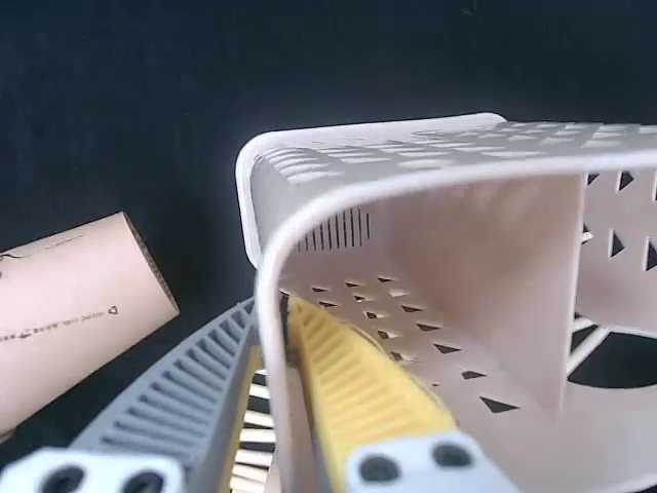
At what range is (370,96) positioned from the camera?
0.258 m

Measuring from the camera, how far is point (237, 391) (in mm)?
100

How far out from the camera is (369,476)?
0.244ft

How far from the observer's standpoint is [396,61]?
25.9 cm

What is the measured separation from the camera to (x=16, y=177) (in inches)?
9.64

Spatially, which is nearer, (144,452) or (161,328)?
(144,452)

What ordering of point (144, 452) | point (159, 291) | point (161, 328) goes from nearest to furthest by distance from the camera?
1. point (144, 452)
2. point (159, 291)
3. point (161, 328)

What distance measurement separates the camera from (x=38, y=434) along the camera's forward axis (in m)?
0.234

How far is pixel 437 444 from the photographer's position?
7.7cm

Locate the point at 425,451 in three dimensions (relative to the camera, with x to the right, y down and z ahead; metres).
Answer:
(0.017, 0.034, 0.075)

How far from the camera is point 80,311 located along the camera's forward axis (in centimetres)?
18.8

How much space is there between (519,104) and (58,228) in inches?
10.33

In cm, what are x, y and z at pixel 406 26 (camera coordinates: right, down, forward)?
(5.0, -11.9, 26.1)

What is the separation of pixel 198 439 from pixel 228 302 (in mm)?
168

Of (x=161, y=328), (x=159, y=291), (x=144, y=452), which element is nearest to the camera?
(x=144, y=452)

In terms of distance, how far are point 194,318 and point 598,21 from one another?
28.5 cm

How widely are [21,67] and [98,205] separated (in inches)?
3.37

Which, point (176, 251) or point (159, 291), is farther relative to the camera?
point (176, 251)

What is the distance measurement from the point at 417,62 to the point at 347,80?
41 mm

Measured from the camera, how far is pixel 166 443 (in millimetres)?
80

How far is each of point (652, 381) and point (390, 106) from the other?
216 millimetres

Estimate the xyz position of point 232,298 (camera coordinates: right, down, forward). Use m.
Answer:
(-0.045, 0.031, 0.248)

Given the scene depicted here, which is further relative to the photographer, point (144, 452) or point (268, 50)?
point (268, 50)
